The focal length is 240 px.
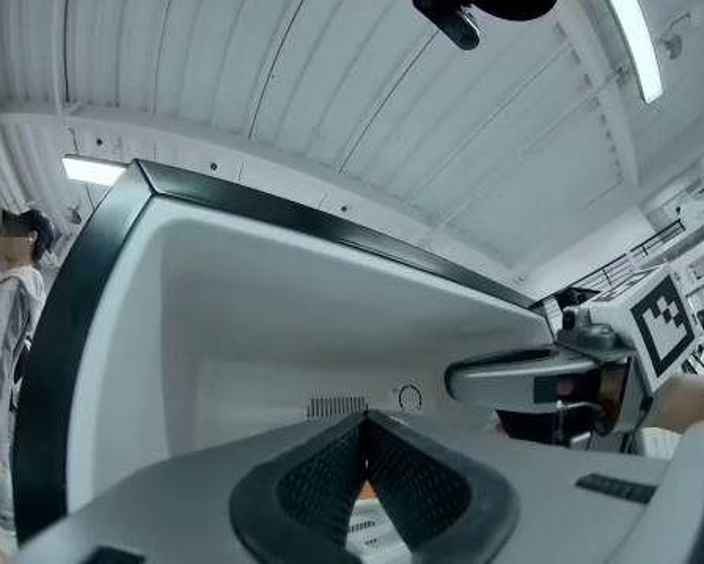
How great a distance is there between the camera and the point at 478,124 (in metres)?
1.509

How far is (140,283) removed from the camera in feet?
0.256

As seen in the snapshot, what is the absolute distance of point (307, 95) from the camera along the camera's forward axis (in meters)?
1.327

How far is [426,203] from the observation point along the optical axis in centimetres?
218.6

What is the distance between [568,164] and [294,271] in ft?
9.538

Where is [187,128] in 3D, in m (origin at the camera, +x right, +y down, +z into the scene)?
(-1.113, -1.057, 1.297)

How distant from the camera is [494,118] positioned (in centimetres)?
144.9

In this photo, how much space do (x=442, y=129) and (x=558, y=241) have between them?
260.3 cm

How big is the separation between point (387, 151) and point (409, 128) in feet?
0.804

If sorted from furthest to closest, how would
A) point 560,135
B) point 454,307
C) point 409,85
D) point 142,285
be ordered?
point 560,135
point 409,85
point 454,307
point 142,285

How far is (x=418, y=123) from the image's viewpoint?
1.527 metres

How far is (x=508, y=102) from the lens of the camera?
1330 millimetres

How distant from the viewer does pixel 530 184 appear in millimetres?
1958

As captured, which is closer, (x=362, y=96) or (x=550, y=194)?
(x=362, y=96)

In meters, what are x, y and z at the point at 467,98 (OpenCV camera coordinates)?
(0.788, -1.306, 1.343)

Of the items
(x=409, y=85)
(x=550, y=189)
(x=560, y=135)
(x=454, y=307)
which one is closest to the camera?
(x=454, y=307)

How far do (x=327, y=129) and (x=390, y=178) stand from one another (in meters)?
0.667

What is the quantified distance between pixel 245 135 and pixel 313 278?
1.886 metres

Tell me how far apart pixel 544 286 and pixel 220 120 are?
26.194 feet

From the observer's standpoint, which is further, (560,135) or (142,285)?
(560,135)

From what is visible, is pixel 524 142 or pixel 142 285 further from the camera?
pixel 524 142

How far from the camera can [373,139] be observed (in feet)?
5.354

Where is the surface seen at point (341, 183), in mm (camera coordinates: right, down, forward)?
(-83, -782, 1811)
